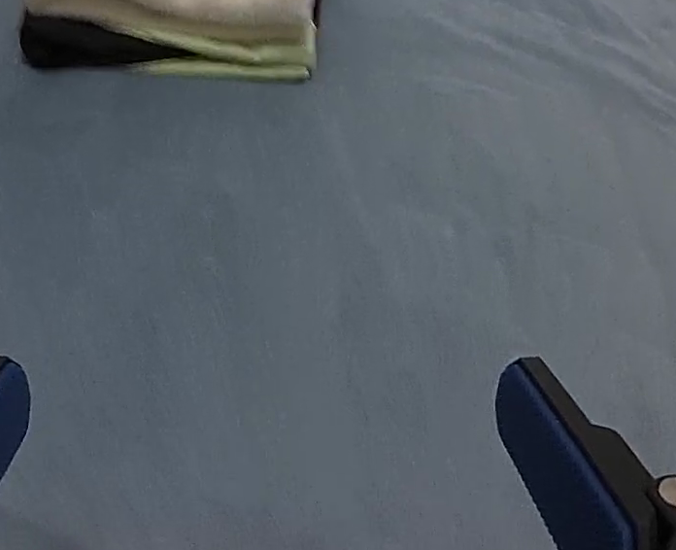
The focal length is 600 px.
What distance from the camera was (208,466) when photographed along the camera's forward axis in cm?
29.2

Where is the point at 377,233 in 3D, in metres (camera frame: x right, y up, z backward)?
(0.027, 0.028, -0.407)

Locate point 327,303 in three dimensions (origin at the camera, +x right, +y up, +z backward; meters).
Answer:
(-0.006, -0.018, -0.367)

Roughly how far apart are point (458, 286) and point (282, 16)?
255 millimetres

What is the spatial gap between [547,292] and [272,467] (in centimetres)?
22.4

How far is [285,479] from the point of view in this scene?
29.7cm

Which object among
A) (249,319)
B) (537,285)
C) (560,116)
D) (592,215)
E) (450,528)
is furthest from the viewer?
(560,116)

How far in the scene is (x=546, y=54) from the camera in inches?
23.10

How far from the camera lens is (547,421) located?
98 millimetres

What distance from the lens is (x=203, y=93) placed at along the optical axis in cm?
46.1

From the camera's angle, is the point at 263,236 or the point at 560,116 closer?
the point at 263,236

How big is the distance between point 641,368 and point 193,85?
0.409m

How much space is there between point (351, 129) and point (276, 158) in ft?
0.231

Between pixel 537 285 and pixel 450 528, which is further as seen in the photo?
pixel 537 285

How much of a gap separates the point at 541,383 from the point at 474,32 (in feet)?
1.835

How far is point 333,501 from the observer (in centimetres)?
29.5

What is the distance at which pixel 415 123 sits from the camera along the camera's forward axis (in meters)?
0.481

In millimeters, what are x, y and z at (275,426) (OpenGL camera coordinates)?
(-32, -82, -315)

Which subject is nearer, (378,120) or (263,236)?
(263,236)

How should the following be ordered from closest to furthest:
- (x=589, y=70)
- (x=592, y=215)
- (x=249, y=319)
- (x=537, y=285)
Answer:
(x=249, y=319) < (x=537, y=285) < (x=592, y=215) < (x=589, y=70)

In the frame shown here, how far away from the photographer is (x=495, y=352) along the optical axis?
0.369 metres

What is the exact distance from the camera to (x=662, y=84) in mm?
610

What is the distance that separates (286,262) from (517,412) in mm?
280
